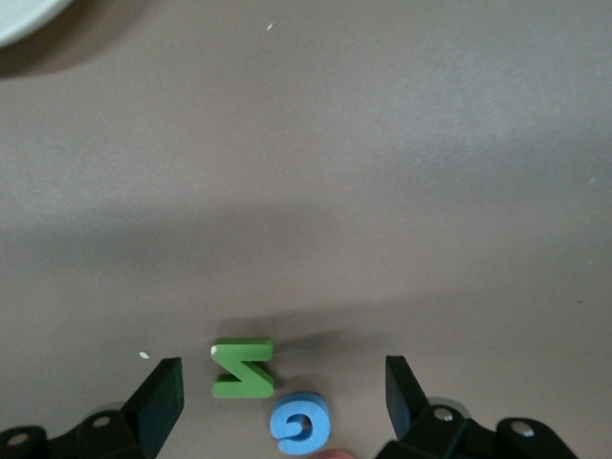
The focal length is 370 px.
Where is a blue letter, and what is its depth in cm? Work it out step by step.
Position in the image: (299, 425)
Endpoints: (270, 423), (330, 423)
Apparent size = 330 - 270 = 60 px
Physical size ≈ 3.2 cm
Depth = focal length · physical size / apparent size = 370 · 3.2 / 60 = 19.7 cm
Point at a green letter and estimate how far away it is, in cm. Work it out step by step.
Position in the image: (243, 368)
Endpoints: (242, 339), (243, 398)
Apparent size = √((243 - 242)² + (398 - 339)²) = 59 px
Physical size ≈ 3.2 cm
Depth = focal length · physical size / apparent size = 370 · 3.2 / 59 = 20.1 cm
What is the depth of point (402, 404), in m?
0.122
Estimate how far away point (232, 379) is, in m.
0.193
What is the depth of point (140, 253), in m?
0.187
